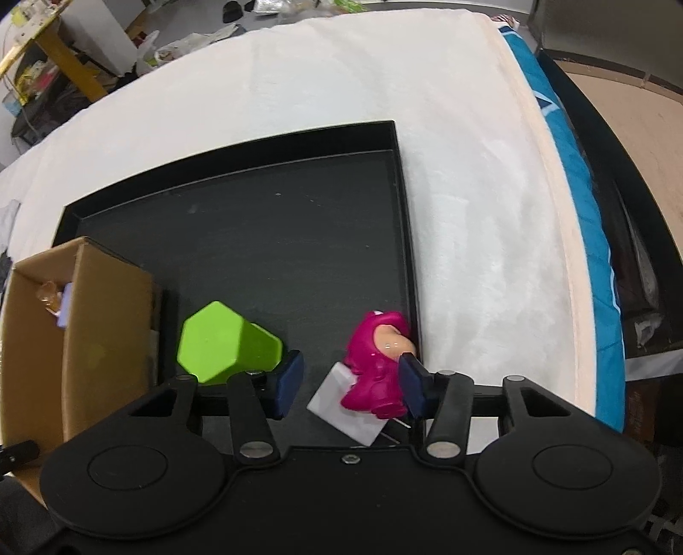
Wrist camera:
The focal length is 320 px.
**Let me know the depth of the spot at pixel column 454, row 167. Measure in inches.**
~9.5in.

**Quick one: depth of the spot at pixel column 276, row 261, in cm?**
~24.1cm.

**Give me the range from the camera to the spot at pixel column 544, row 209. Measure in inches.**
~8.4in.

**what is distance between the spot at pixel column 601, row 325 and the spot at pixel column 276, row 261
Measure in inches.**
~10.1in.

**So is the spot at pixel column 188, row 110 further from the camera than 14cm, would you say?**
Yep.

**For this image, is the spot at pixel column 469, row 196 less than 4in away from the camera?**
Nope.

